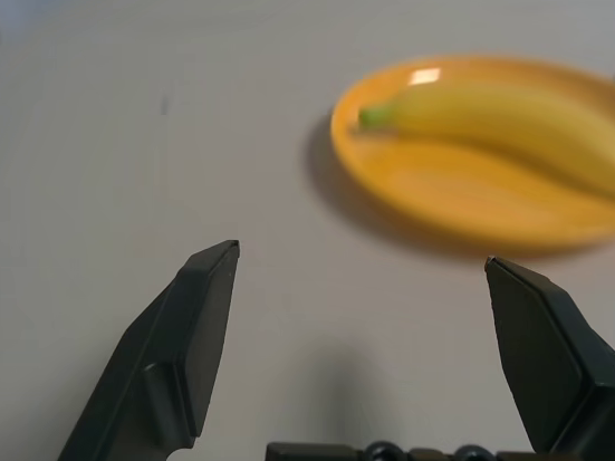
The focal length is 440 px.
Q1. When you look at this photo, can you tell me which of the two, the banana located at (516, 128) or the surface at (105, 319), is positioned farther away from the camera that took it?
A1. The banana located at (516, 128) is farther.

